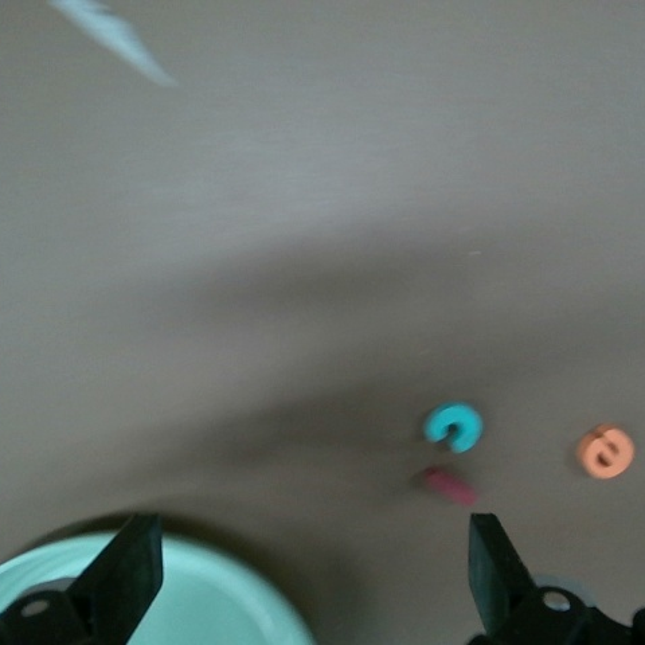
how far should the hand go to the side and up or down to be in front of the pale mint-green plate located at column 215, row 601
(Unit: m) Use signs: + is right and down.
(-0.058, 0.086)
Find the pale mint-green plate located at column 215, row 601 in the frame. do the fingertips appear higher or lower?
higher
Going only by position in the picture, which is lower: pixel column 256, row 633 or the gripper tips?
pixel column 256, row 633
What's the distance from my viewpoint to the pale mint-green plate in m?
0.264
